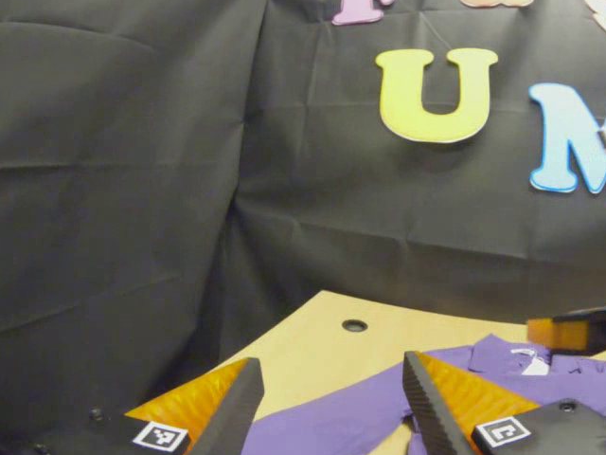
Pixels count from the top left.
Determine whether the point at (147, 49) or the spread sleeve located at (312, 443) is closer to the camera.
spread sleeve located at (312, 443)
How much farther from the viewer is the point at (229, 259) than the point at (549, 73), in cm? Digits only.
67.1
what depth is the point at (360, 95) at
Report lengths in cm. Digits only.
81.8
